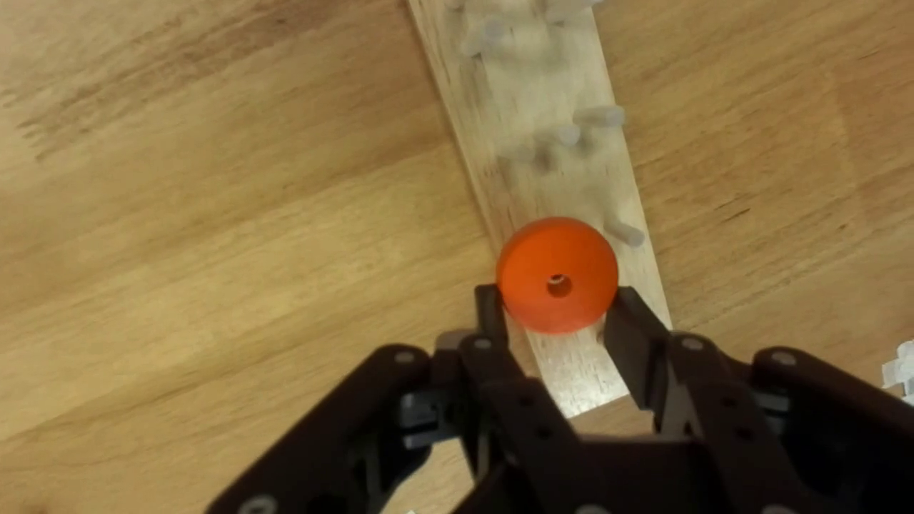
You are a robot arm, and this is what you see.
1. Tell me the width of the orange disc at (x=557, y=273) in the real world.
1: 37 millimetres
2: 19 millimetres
1
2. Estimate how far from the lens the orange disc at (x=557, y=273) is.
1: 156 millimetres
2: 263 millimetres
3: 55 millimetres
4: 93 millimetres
1
